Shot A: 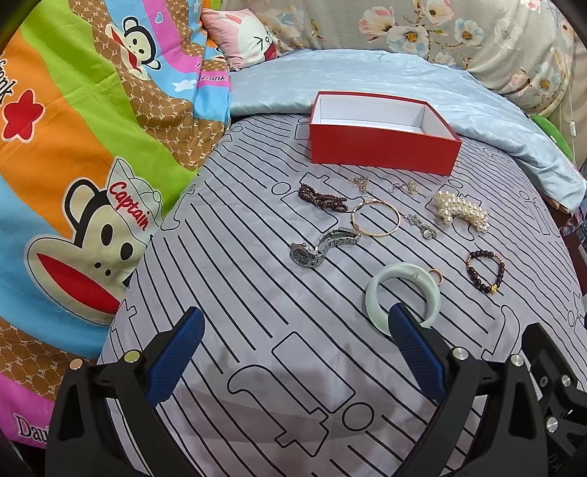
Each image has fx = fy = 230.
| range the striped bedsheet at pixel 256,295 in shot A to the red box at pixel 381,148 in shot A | 25 centimetres. |
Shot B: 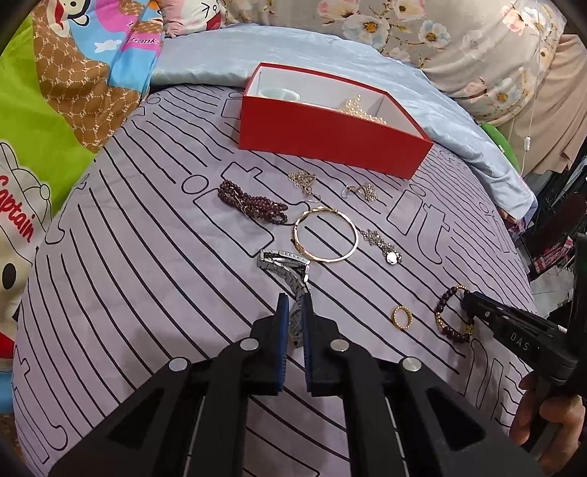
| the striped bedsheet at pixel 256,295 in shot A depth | 22 centimetres. |
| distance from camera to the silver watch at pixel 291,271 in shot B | 17 centimetres. |
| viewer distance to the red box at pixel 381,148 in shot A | 30 centimetres. |
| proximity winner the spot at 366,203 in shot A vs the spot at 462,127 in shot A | The spot at 366,203 in shot A. |
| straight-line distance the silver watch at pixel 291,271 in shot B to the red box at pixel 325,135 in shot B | 15 centimetres. |
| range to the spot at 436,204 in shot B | 27 centimetres. |
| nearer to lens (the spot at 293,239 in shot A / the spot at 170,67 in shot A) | The spot at 293,239 in shot A. |
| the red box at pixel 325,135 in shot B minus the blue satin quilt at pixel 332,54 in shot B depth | -38 centimetres. |
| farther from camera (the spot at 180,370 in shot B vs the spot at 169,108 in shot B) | The spot at 169,108 in shot B. |
